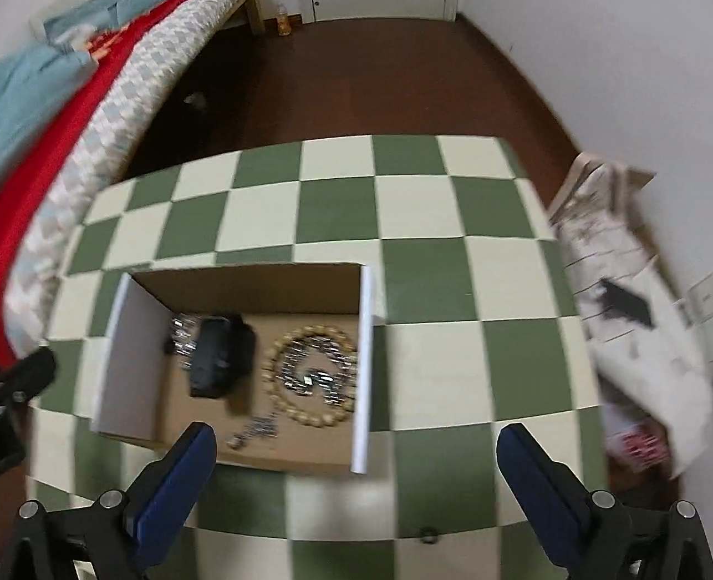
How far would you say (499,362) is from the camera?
0.25m

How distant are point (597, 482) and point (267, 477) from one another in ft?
0.88

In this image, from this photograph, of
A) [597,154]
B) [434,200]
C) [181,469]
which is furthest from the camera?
[597,154]

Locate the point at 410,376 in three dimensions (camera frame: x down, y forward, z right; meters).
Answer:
(0.064, 0.248, 0.040)

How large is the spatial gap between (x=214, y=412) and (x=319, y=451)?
0.09 meters

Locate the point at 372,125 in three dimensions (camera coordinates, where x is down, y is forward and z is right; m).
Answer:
(-0.563, 1.074, 0.055)

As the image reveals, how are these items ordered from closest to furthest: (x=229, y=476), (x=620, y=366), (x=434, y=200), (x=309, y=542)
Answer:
(x=309, y=542)
(x=229, y=476)
(x=434, y=200)
(x=620, y=366)

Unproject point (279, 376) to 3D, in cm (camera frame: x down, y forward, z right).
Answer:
(6.5, 24.9, -5.8)

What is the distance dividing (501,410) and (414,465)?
0.08 m

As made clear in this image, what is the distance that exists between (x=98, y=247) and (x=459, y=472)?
0.45 m

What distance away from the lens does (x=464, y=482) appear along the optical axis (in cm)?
20.9

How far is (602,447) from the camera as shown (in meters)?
0.21

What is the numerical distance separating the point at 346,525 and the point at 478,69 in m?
1.75

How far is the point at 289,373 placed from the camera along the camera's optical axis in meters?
0.25

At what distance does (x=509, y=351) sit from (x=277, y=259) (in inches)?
8.34

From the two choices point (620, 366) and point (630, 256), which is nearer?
point (620, 366)

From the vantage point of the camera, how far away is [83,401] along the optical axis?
0.24 meters

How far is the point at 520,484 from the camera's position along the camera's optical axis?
0.263 feet

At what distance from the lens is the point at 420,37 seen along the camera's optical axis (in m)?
1.48

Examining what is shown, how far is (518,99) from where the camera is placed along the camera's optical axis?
3.885ft

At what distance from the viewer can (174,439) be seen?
22.9 centimetres

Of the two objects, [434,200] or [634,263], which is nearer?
[434,200]

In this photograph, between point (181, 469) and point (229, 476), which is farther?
point (229, 476)
